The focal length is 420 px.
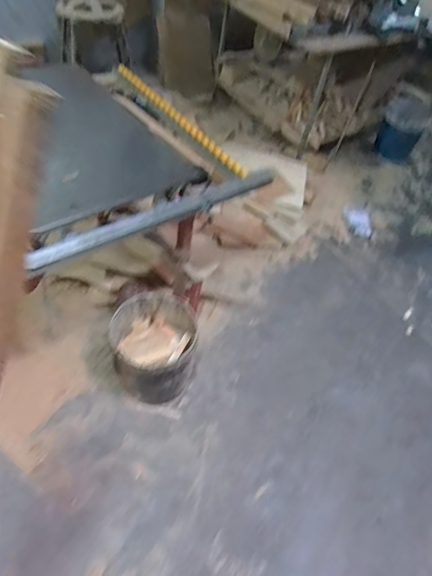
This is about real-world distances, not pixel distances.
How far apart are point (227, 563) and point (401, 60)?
2.370 metres

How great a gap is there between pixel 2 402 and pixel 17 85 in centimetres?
136.7

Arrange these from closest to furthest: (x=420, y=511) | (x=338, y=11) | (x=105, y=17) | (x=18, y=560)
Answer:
(x=18, y=560)
(x=420, y=511)
(x=338, y=11)
(x=105, y=17)

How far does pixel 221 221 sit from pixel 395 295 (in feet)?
2.833

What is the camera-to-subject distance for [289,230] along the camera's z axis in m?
2.068

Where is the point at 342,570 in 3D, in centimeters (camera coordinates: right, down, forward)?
(37.1, 82.8, 124.4)

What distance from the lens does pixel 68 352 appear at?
1615 mm

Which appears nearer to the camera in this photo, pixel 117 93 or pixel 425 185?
pixel 117 93

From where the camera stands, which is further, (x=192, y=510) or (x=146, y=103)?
(x=146, y=103)

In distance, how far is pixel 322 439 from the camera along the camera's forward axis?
1501mm

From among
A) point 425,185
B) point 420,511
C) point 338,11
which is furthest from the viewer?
point 425,185

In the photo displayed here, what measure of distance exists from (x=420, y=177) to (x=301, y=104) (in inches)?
32.18

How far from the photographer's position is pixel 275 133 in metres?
2.363

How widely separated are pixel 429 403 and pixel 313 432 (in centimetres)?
46.3

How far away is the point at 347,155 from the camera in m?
2.451

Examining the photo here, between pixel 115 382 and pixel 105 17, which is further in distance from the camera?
pixel 105 17

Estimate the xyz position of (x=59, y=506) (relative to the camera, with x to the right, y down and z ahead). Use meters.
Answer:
(-0.482, 0.671, 1.304)

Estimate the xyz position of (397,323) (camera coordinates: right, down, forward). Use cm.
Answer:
(78.7, 15.3, 184.4)

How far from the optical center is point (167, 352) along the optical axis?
55.43 inches

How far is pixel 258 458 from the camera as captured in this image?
143.1 cm

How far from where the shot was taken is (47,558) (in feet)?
4.019

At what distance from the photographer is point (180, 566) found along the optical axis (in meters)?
1.215

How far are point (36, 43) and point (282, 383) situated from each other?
88.05 inches
